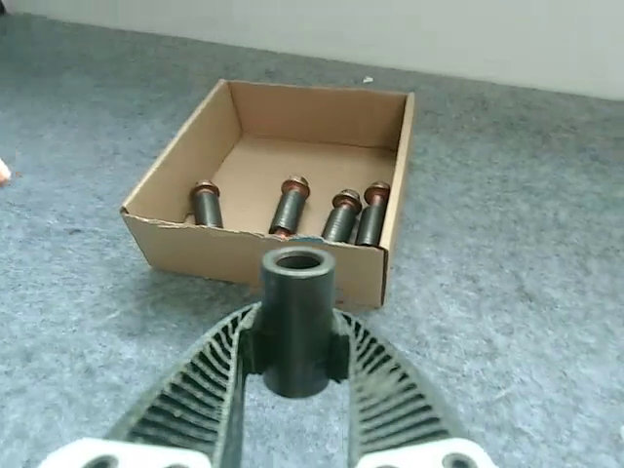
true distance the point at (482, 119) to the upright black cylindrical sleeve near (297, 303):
13.1 inches.
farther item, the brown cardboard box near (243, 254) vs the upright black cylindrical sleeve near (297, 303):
The brown cardboard box.
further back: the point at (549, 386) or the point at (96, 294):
The point at (96, 294).
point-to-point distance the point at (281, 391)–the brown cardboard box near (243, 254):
5.6 inches.
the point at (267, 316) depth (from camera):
4.2 inches.
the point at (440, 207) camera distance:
12.2 inches.
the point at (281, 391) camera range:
4.4 inches.
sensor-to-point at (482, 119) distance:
15.0 inches.
